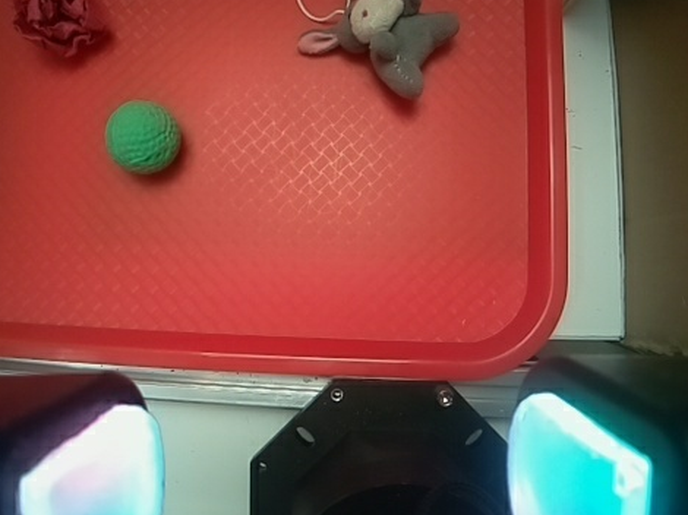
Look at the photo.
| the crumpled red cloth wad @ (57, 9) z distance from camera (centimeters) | 25.5 |
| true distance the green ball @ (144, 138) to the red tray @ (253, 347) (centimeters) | 13.1 |
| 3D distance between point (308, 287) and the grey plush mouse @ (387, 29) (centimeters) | 14.9 |
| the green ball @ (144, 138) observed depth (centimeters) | 24.9 |
